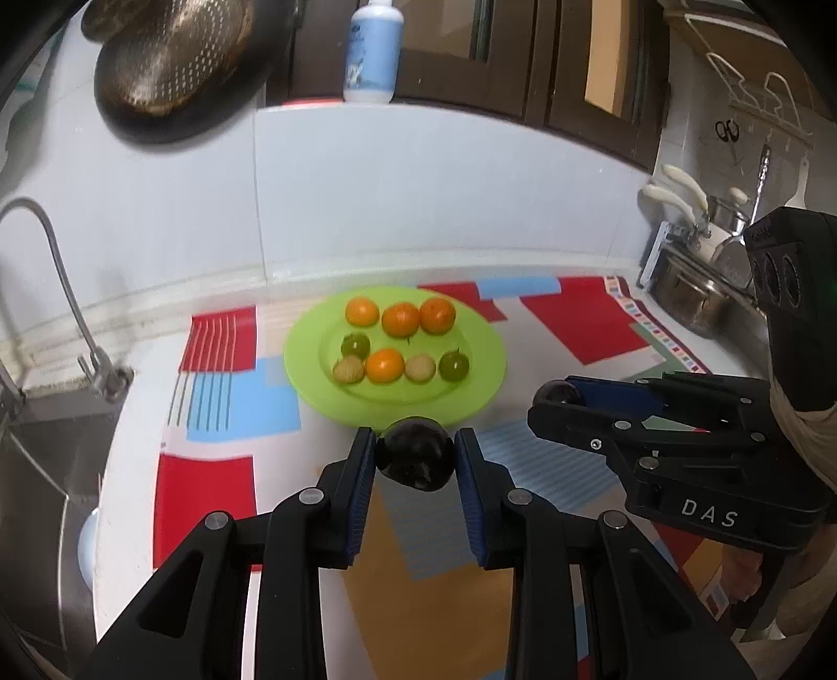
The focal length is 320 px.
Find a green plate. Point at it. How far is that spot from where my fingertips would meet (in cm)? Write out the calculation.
Where the fingertips would meet: at (414, 438), depth ≈ 13.1 cm
Green plate: at (312, 346), depth ≈ 30.5 cm
Forward = object depth - fingertip depth = 30.5 - 13.1 = 17.4 cm
Right of the fingertips ≈ -10.0 cm
Down from the fingertips ≈ -4.4 cm
Distance = √(forward² + right² + down²) = √(17.4² + (-10.0)² + (-4.4)²) = 20.5 cm
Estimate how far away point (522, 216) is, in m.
0.412
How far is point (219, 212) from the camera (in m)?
0.280
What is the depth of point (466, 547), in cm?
18.4
